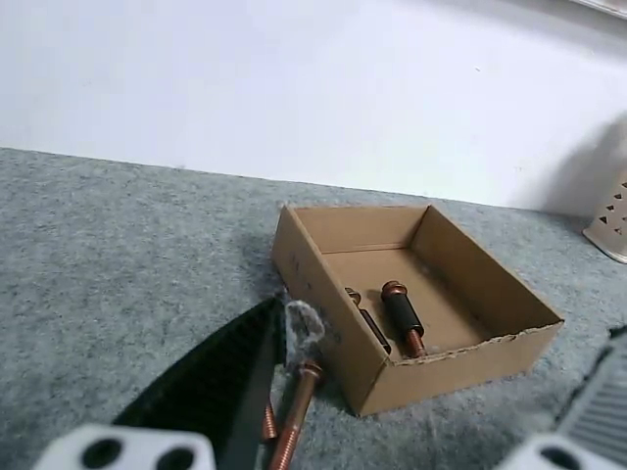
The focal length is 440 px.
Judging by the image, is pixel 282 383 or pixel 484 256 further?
pixel 484 256

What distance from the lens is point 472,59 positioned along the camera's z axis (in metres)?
0.47

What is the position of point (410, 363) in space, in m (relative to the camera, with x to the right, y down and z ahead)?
(0.053, 0.070, 0.239)

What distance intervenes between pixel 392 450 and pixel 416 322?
0.10m

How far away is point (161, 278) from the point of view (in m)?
0.32

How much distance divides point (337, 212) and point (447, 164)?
0.24m

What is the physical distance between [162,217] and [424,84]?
0.31m

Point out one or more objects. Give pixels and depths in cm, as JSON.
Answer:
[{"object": "box", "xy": [323, 295], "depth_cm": 28.6}]

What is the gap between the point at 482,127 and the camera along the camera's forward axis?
0.53m

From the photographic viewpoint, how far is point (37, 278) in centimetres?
29.1

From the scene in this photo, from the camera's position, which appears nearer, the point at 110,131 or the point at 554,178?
the point at 110,131

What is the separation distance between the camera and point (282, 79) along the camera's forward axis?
439mm

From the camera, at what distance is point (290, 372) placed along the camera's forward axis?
0.27m

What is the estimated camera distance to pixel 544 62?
0.50 m

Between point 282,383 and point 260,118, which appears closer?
point 282,383

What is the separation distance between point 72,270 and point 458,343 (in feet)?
0.92

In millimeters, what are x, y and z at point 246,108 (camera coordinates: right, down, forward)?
(-67, -128, 447)

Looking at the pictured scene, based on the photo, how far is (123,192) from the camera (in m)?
0.40
